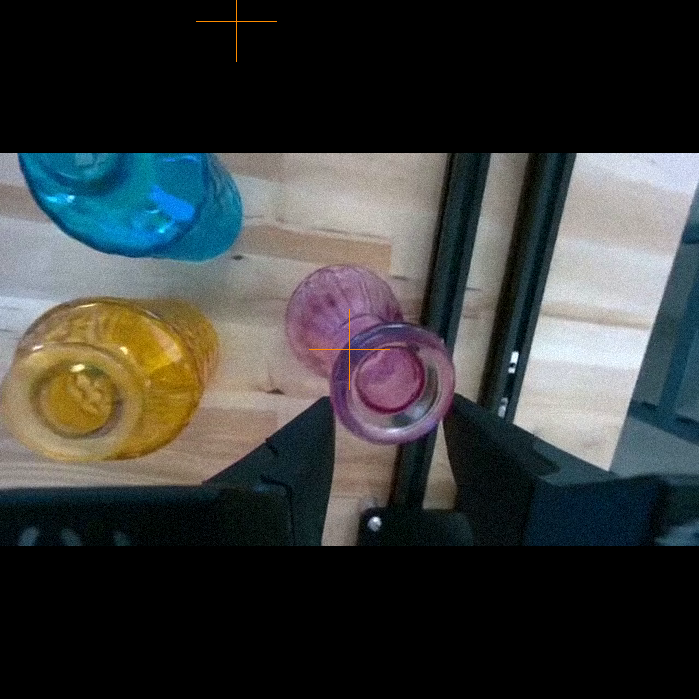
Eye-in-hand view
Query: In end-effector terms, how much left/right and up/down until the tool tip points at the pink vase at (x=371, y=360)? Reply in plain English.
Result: Getting the TCP in line with the pink vase at (x=371, y=360) takes 0.6 centimetres left and 1.9 centimetres up.
